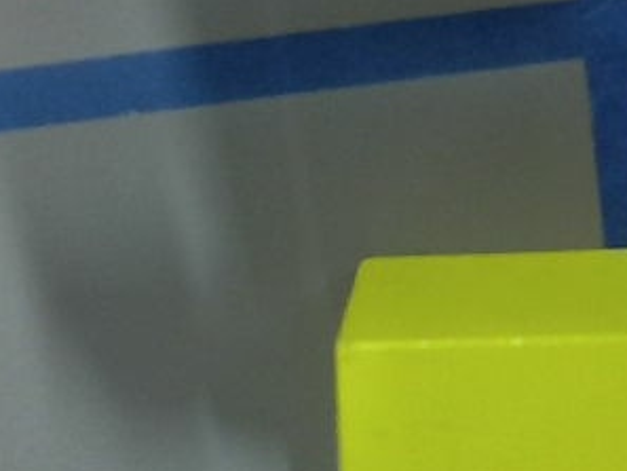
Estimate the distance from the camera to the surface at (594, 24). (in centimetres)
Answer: around 15.8 cm
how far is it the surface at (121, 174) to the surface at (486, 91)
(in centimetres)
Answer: around 6.3 cm
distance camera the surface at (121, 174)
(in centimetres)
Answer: around 17.0 cm
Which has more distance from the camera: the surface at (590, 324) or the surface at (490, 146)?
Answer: the surface at (490, 146)
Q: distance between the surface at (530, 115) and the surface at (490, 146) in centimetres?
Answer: around 0.9 cm
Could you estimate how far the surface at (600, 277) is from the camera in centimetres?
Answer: around 14.6 cm
